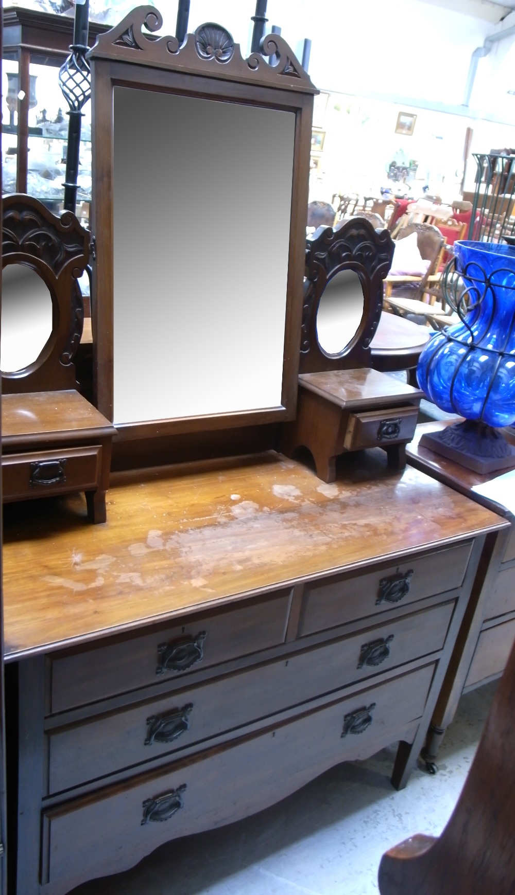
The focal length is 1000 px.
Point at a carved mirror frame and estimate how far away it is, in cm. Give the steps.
Position in the image: (203, 82)
Opposite edges: (196, 31), (200, 429)
Size in pixels = sqrt((200 - 196)**2 + (429 - 31)**2) = 398 px
Physical size ~ 85.2 cm
Depth = focal length * physical size / size in pixels = 1000 * 85.2 / 398 = 214.1 cm
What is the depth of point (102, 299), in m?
2.146
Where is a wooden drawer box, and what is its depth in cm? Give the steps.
Position in the image: (238, 701)
Opposite edges: (52, 765), (449, 619)
Size in pixels = sqrt((449 - 52)**2 + (765 - 619)**2) = 423 px
Physical size ~ 91.8 cm
Depth = focal length * physical size / size in pixels = 1000 * 91.8 / 423 = 217.0 cm
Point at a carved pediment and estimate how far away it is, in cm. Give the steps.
Position in the image: (201, 53)
Opposite edges: (100, 35), (306, 72)
Size in pixels = sqrt((306 - 100)**2 + (72 - 35)**2) = 209 px
Physical size ~ 44.1 cm
Depth = focal length * physical size / size in pixels = 1000 * 44.1 / 209 = 211.0 cm
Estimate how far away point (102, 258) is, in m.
2.122
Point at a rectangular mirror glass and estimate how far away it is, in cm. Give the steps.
Position in the image: (199, 255)
Opposite edges: (196, 413), (202, 100)
Size in pixels = sqrt((202 - 196)**2 + (413 - 100)**2) = 313 px
Physical size ~ 71.0 cm
Depth = focal length * physical size / size in pixels = 1000 * 71.0 / 313 = 226.8 cm
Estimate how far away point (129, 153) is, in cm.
210.4
